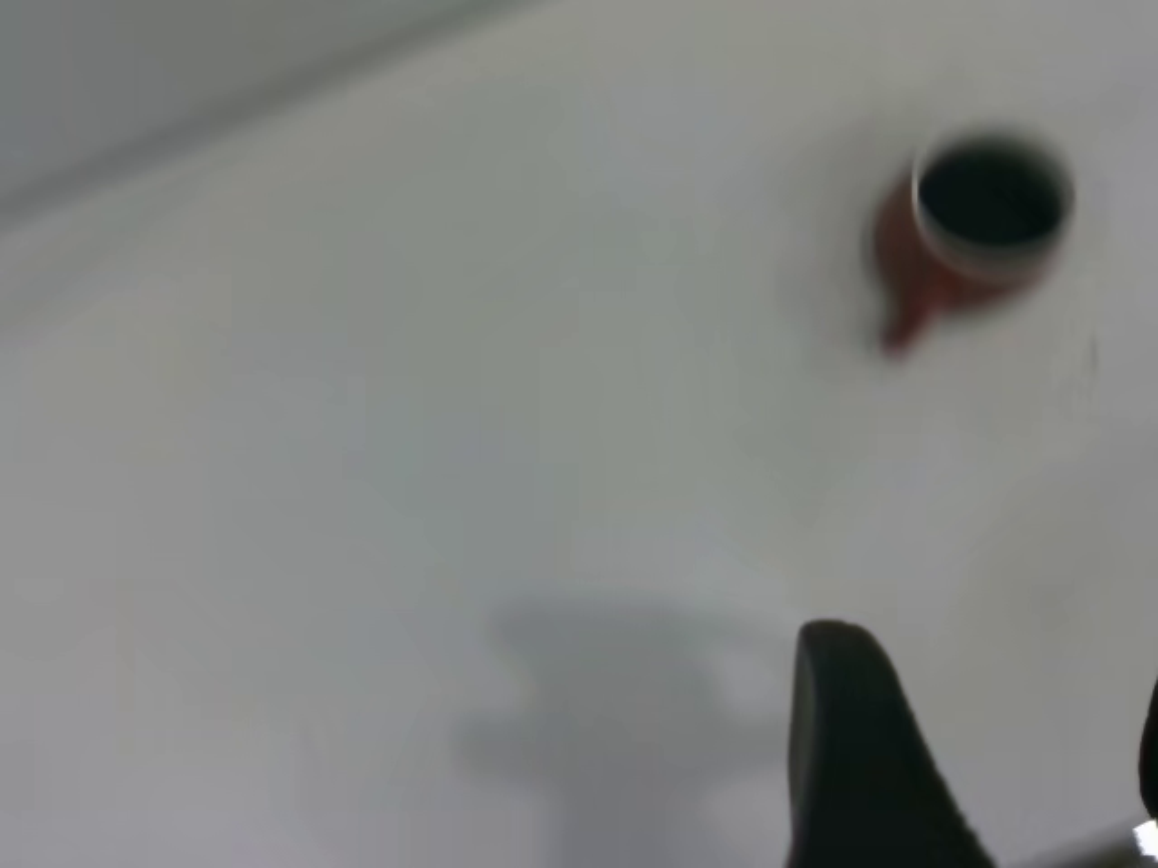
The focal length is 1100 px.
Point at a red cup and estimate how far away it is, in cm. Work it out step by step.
Position in the image: (970, 230)
Edge pixels: (923, 152), (997, 299)
Size in pixels = √((997 - 923)² + (299 - 152)²) = 165 px
Physical size ≈ 8.2 cm
Depth = focal length · physical size / size in pixels = 1100 · 8.2 / 165 = 54.7 cm
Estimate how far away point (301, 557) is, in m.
0.626
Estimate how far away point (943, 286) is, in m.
0.546
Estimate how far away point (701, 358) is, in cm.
62.4
